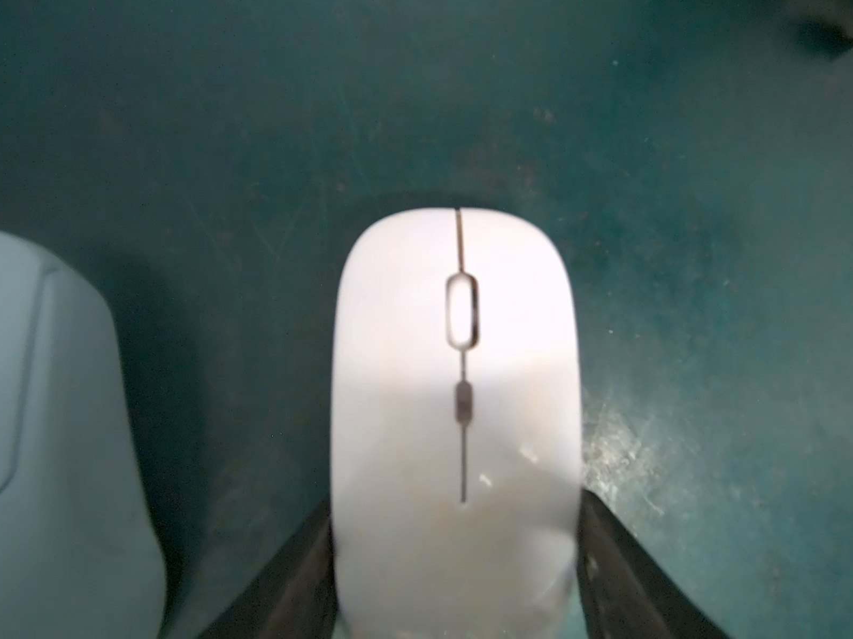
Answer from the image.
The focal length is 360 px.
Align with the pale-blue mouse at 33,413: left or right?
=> To line up with the pale-blue mouse at 33,413, the gripper must shift left.
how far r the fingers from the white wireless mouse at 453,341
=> Straight-line range from the fingertips to the white wireless mouse at 453,341: 4.9 centimetres.
